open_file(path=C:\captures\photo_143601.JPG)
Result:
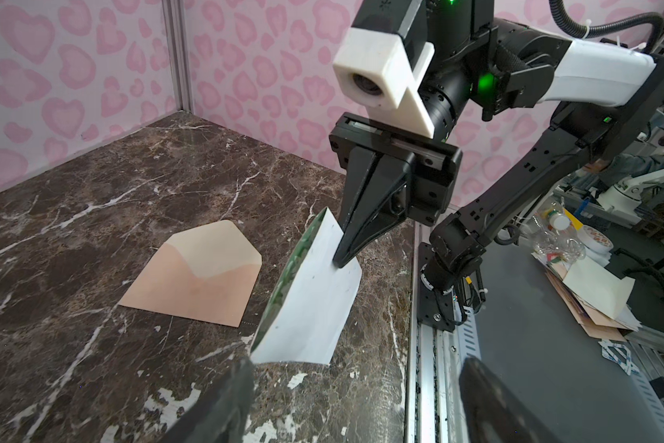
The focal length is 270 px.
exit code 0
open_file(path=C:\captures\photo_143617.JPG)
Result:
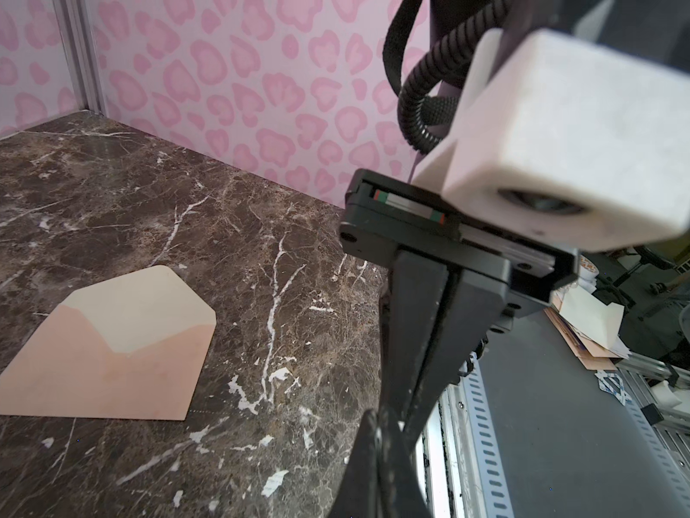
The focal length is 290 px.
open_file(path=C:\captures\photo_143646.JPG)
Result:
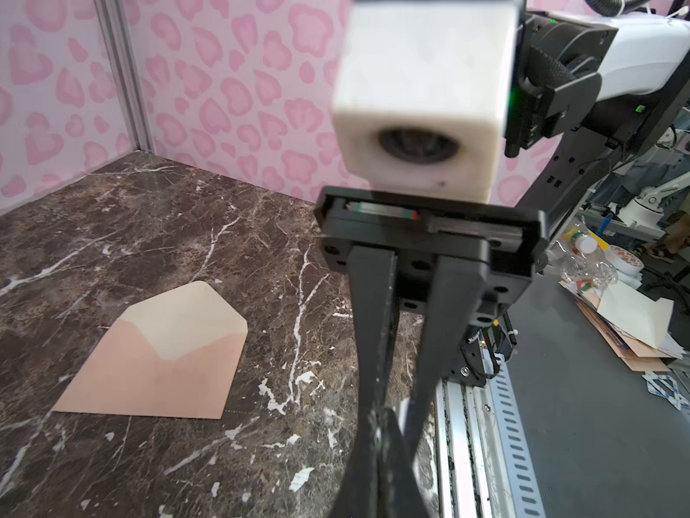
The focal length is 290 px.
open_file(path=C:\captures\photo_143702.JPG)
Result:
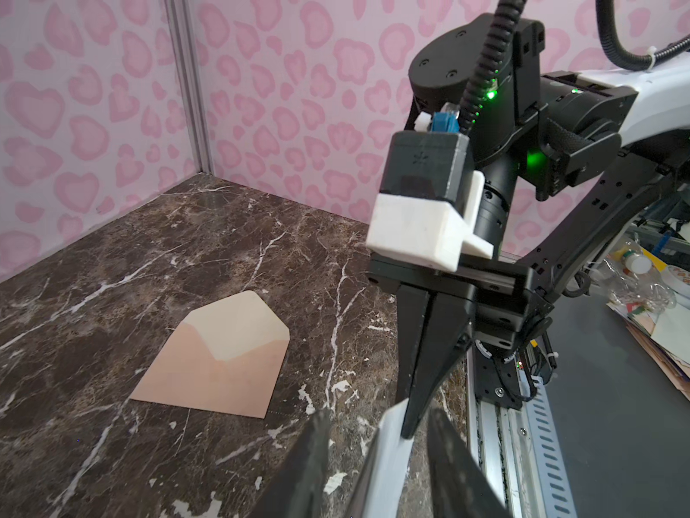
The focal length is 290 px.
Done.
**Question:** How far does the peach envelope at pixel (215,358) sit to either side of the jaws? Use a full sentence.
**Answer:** For the fingers to line up with the peach envelope at pixel (215,358), the hand should shift 21.8cm to the left.

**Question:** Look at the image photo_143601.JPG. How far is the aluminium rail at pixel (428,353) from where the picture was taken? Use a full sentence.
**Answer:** The camera sees the aluminium rail at pixel (428,353) at a depth of 44.4cm.

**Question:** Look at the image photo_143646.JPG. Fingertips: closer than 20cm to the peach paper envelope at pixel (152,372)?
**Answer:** No

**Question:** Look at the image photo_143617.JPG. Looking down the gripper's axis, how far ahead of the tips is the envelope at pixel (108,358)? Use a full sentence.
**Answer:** The along-axis distance from the fingertips to the envelope at pixel (108,358) works out to 17.4cm.

